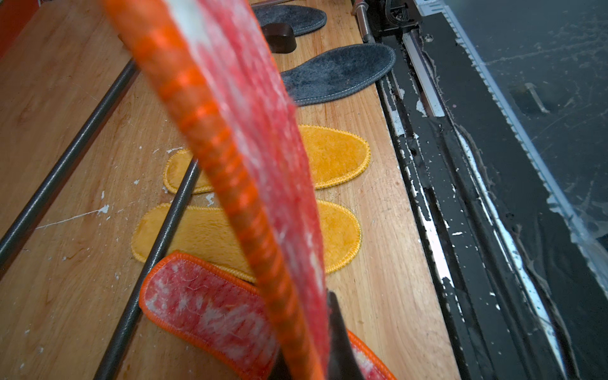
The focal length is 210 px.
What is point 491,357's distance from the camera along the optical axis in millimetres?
158

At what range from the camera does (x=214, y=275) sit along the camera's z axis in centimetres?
19.4

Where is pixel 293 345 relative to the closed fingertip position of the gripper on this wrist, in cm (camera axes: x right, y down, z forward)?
(-0.4, -1.1, -3.9)

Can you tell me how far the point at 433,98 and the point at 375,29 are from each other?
0.448 feet

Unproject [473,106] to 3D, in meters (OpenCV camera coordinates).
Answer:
(0.188, -0.082, 0.243)

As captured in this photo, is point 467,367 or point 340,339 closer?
point 340,339

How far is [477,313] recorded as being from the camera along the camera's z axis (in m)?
0.17

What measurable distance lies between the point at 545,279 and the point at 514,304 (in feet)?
0.10

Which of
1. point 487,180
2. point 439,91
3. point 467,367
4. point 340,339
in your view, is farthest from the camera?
point 439,91

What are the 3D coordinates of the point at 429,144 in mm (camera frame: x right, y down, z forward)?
(134, -40, 234)

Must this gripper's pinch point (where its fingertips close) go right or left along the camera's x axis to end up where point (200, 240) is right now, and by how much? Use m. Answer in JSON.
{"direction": "left", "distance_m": 0.110}

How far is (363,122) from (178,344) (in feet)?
0.92

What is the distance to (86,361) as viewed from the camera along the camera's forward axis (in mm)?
191

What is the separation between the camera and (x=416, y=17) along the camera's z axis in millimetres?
309

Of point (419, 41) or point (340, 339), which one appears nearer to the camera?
point (340, 339)

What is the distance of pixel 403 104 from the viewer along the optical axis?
26.2 cm

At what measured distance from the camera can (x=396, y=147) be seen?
0.24 metres

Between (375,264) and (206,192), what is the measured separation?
0.636ft

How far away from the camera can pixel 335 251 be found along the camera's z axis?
195 mm

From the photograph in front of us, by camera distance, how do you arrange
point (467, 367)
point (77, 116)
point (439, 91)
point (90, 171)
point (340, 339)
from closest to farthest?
1. point (340, 339)
2. point (467, 367)
3. point (439, 91)
4. point (90, 171)
5. point (77, 116)

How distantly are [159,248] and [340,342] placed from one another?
0.22 meters

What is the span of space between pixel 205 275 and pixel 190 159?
0.13 metres

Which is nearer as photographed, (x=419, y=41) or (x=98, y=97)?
(x=419, y=41)

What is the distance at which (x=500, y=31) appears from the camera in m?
0.28

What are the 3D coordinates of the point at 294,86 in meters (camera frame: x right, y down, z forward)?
(-0.017, -0.121, 0.284)

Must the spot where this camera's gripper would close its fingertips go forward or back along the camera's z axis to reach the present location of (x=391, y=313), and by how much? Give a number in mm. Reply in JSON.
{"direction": "forward", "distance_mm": 80}

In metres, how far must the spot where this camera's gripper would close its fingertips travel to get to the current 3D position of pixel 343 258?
0.10
